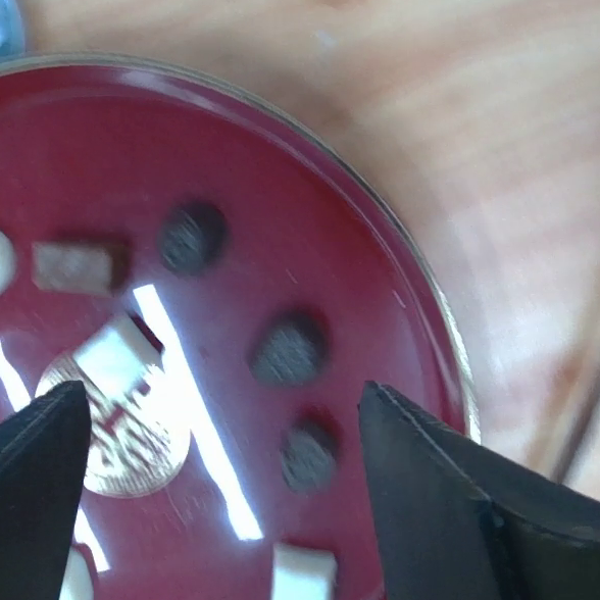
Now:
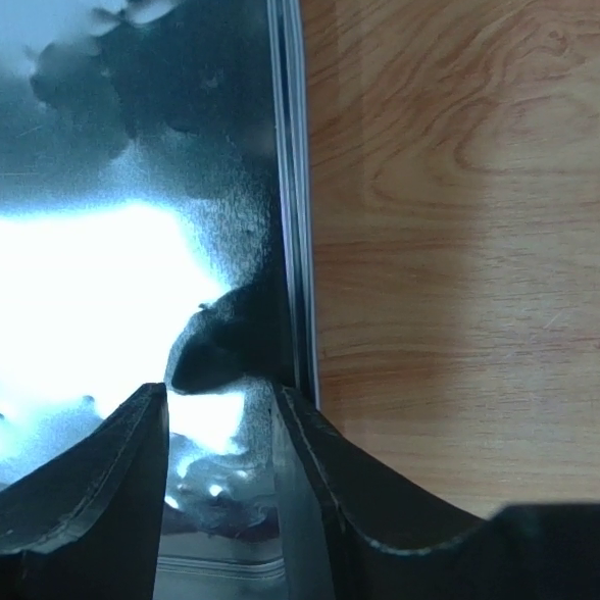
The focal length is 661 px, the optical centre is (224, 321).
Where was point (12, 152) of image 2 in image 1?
out of view
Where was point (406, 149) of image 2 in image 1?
out of view
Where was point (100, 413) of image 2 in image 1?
out of view
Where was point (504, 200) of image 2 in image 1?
out of view
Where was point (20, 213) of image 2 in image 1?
out of view
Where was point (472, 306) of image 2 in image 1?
out of view
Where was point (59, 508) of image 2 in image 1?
on the gripper
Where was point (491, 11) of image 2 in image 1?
out of view
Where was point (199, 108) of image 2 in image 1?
out of view
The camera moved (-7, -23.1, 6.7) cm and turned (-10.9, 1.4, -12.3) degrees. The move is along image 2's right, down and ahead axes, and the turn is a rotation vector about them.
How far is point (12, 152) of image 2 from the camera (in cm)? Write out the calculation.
Match in image 1: out of view, so can't triangulate
Estimated depth ≈ 14.6 cm
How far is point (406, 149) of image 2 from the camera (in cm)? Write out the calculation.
Match in image 1: out of view, so can't triangulate
Estimated depth ≈ 12.5 cm
